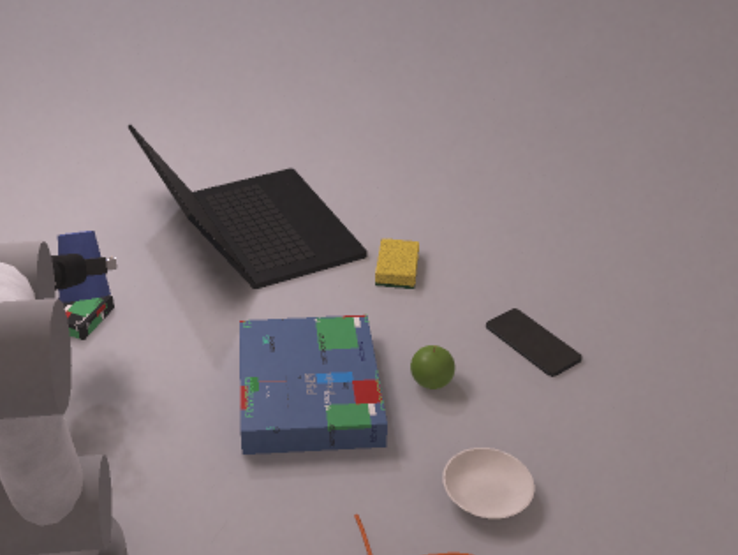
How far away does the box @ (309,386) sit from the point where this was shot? about 1.35 m
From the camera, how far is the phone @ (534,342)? about 1.50 m
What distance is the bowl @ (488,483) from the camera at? about 1.28 m
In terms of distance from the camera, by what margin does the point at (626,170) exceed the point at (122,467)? about 0.67 m
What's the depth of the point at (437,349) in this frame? about 1.40 m
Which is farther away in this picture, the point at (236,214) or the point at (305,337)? the point at (236,214)
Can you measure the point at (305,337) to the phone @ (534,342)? about 0.36 m
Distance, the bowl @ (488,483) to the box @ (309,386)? about 0.28 m
